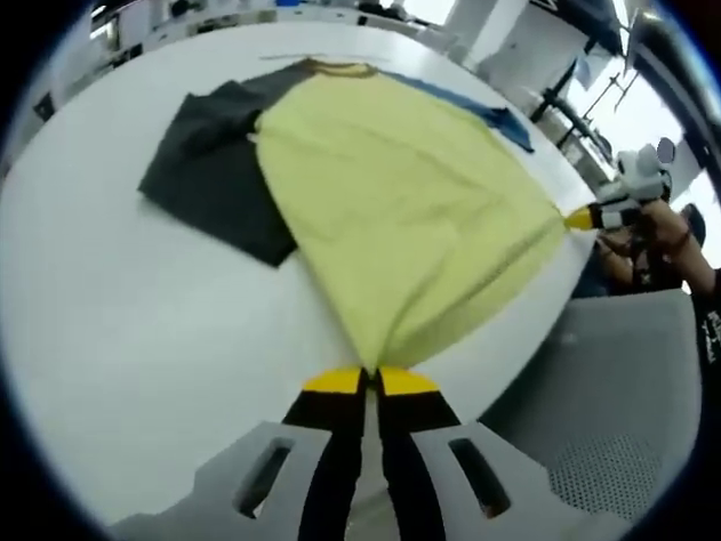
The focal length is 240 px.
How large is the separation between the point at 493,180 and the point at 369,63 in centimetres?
35.3

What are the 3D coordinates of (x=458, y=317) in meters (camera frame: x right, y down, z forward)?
(0.067, 0.033, 0.154)

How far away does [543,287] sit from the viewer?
0.633ft

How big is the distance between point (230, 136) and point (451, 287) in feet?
0.72

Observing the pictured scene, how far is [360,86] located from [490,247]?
27.9 cm

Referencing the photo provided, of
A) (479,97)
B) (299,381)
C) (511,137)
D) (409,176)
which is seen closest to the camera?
(299,381)

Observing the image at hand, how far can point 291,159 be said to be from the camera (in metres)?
0.18

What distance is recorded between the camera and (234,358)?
0.370ft

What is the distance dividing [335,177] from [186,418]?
193 millimetres

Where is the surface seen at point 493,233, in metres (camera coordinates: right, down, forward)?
(0.120, -0.033, 0.195)

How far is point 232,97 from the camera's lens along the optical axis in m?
0.20

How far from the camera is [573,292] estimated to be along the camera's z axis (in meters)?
0.21

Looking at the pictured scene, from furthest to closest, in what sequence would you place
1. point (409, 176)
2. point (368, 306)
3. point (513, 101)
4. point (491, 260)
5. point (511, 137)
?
point (513, 101) → point (511, 137) → point (409, 176) → point (491, 260) → point (368, 306)

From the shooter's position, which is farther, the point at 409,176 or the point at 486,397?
the point at 409,176

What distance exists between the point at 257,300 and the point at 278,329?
0.02 m

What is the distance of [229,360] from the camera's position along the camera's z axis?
4.39 inches

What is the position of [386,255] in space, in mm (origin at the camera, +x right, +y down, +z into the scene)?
(17, -10, 156)

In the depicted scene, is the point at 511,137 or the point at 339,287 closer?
the point at 339,287

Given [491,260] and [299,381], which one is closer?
[299,381]

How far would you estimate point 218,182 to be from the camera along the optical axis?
0.493ft

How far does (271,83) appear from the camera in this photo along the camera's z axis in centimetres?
23.0

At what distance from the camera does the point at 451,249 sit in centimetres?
17.4

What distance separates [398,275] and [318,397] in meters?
0.09
